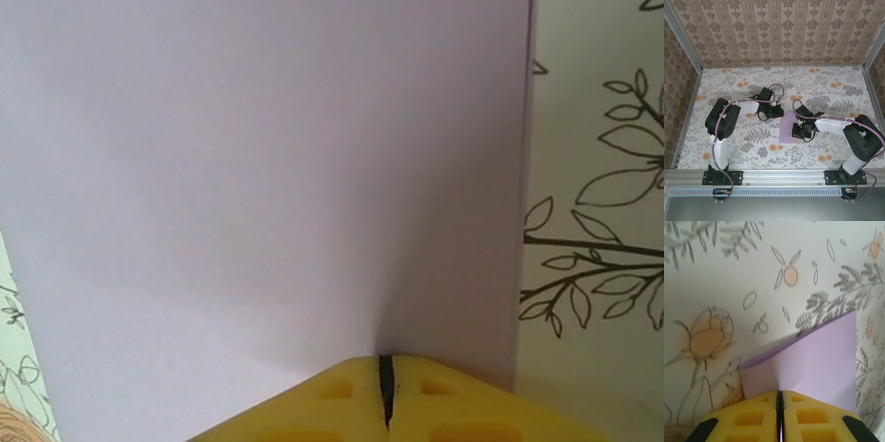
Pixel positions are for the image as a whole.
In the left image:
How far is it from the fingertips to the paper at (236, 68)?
The fingertips are 2.1 inches from the paper at (236, 68).

